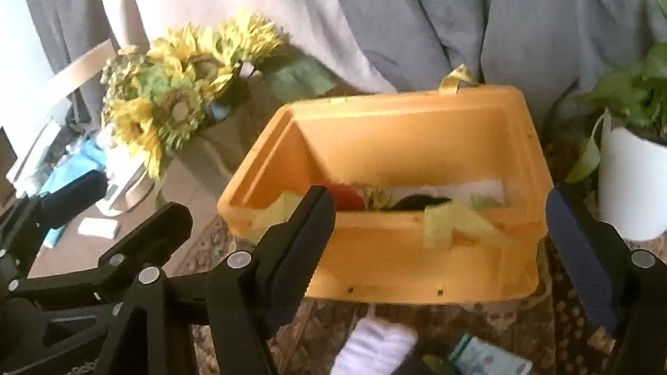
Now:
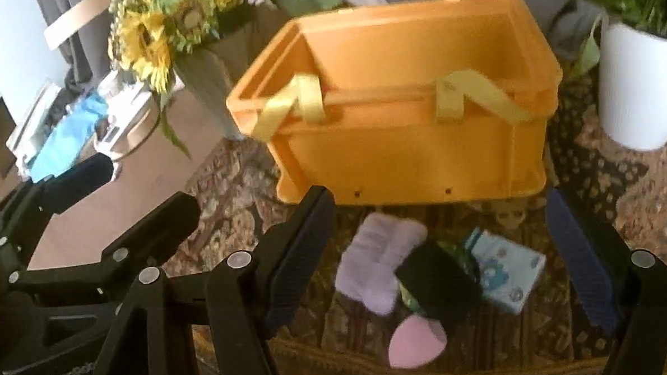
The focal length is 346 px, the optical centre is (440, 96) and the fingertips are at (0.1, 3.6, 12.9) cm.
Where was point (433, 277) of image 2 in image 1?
out of view
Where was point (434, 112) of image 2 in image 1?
[422, 237]
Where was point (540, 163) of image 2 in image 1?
[532, 265]
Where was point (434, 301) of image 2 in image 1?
out of view
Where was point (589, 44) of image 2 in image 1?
[590, 146]
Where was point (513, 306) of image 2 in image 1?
out of view
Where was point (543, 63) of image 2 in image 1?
[535, 175]
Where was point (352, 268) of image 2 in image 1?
[345, 370]
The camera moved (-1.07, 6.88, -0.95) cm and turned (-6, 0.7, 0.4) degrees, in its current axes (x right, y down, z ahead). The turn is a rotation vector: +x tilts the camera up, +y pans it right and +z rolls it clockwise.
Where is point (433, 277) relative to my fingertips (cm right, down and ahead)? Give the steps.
Same point in image 1: out of view, so can't triangulate
Estimated depth ≈ 20.4 cm
Right of the camera ≈ -0.5 cm
Down from the camera ≈ 11.8 cm
From the fingertips = (right, down, depth) - fingertips = (-0.5, 11.8, 20.4) - (0.1, 3.6, 12.9) = (-0.6, 8.2, 7.5) cm
If I closed now, would that point be between the fingertips? no
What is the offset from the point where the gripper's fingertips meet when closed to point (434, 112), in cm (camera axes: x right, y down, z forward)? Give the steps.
Same point in image 1: (422, 237)
Lens distortion: too large to triangulate
Estimated depth ≈ 26.4 cm
Right of the camera = (x - centre x) × depth / focal length = (434 - 440) × 26.4 / 346 = -0.5 cm
Down from the camera = (y - centre y) × depth / focal length = (112 - 96) × 26.4 / 346 = 1.2 cm
From the fingertips = (right, down, depth) - fingertips = (-0.5, 1.2, 26.4) - (0.1, 3.6, 12.9) = (-0.6, -2.4, 13.5) cm
If I closed now, would that point be between the fingertips? no
